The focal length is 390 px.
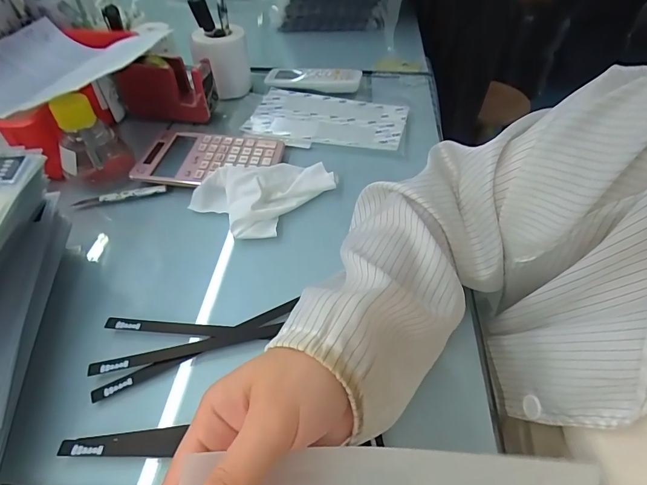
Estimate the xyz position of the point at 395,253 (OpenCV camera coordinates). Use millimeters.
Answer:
(50, 8, 269)

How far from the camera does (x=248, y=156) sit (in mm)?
500

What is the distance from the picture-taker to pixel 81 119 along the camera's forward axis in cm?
44.5

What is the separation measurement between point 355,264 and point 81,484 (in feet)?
0.79

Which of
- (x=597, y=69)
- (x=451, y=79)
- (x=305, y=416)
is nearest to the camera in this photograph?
(x=305, y=416)

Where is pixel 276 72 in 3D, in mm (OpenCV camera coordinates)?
(-78, -284, 648)

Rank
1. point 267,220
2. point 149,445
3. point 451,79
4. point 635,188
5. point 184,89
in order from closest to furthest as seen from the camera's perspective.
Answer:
1. point 635,188
2. point 149,445
3. point 267,220
4. point 184,89
5. point 451,79

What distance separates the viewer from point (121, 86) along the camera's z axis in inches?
22.10

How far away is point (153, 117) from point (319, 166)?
30.0 cm

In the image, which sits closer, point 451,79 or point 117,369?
point 117,369

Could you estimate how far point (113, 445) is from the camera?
0.915 ft

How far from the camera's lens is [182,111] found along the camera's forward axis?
57.8cm

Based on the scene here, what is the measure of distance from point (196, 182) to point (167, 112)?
183mm

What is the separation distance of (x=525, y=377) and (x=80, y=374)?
355 millimetres

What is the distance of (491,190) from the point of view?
0.30 meters

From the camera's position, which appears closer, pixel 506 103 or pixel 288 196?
pixel 288 196

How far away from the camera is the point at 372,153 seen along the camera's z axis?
51.7 centimetres

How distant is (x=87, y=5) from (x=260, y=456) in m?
0.85

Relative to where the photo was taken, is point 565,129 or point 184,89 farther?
point 184,89

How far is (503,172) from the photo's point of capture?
0.29 metres

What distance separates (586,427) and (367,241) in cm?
18.3

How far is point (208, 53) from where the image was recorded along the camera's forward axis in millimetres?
616

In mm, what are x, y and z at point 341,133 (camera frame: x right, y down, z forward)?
(25, -153, 546)
